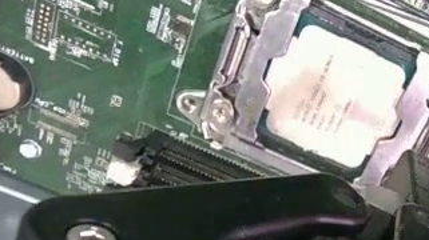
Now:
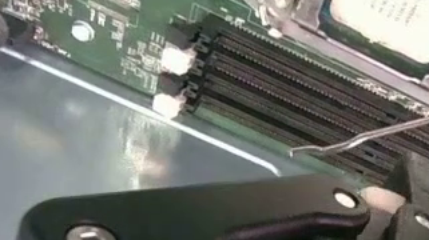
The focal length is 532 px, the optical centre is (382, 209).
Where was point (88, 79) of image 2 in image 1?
[32, 193]
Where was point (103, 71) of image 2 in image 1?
[47, 185]
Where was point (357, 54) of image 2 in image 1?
[292, 161]
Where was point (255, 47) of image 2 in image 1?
[198, 158]
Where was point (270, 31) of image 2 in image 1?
[212, 144]
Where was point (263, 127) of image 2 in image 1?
hidden
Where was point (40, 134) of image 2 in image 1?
out of view
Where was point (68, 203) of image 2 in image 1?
on the gripper
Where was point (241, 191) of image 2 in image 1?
on the gripper
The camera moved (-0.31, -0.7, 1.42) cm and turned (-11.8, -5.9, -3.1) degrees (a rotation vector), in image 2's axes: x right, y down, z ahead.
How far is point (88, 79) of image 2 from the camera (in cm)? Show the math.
Same point in image 1: (32, 193)
Lens distortion: too large to triangulate
Estimated depth ≈ 21.0 cm
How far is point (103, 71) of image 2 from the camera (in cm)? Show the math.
Same point in image 1: (47, 185)
Lens distortion: too large to triangulate
Estimated depth ≈ 21.1 cm
